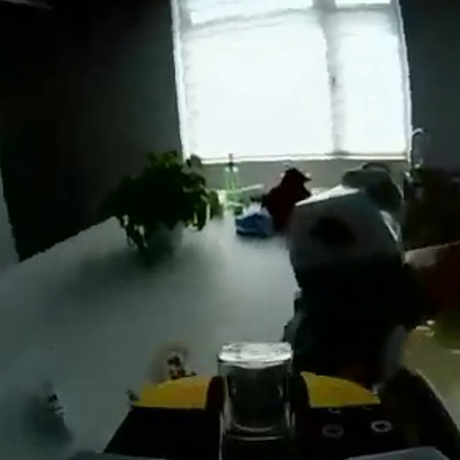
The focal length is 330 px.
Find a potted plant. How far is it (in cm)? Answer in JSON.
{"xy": [158, 201], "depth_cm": 103.7}
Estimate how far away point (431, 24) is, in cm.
184.2
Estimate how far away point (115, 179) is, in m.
2.83
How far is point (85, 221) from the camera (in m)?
3.04
